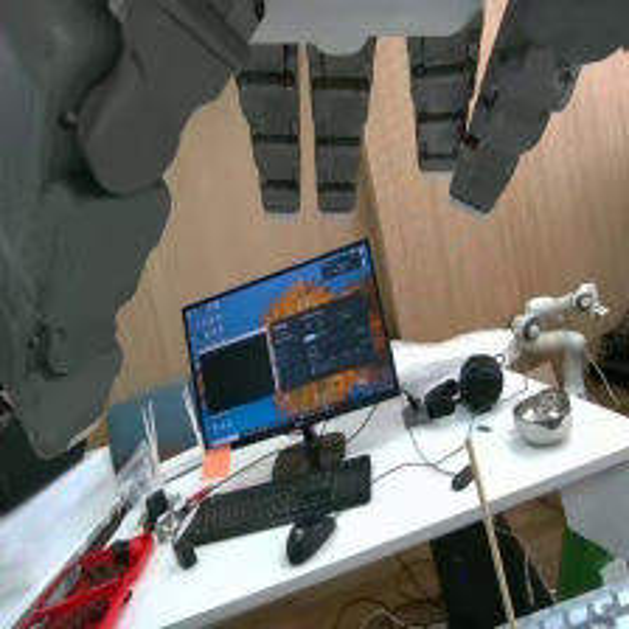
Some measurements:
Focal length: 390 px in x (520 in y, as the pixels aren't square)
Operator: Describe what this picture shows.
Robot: Dark grey robot fingers hang over a tilted view of a white desk holding a lit monitor, a keyboard, a mouse, headphones, a shiny metal bowl and a small white robot arm, with wood-look panels behind.
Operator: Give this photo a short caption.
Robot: Cluttered computer desk below robot fingers
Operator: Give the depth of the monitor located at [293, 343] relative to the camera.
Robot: 1.0m
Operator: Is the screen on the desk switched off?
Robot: No, the screen is on and showing open windows.
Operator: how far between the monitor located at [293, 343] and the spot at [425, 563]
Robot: 1.2m
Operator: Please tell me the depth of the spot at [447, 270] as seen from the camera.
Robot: 2.6m
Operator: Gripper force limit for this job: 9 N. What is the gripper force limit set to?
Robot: The gripper force limit is 9 N.
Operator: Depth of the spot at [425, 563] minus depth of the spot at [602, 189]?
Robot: -1.0m
